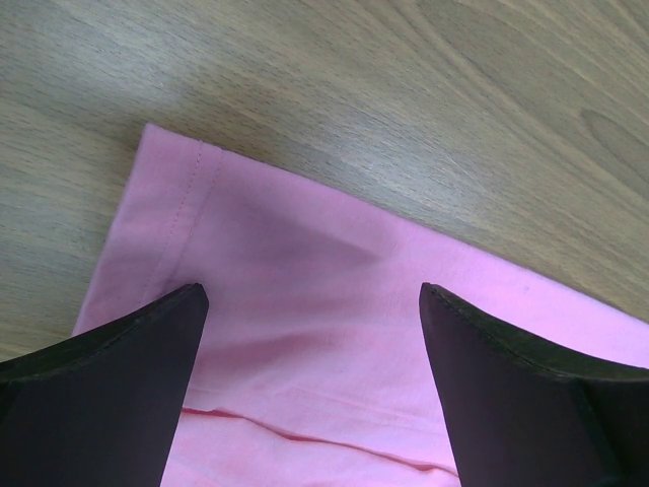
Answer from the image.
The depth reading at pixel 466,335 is 104 mm.
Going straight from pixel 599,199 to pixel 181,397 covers 212 mm.
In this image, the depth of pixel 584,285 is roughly 214 mm.
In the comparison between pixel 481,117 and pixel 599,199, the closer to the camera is pixel 481,117.
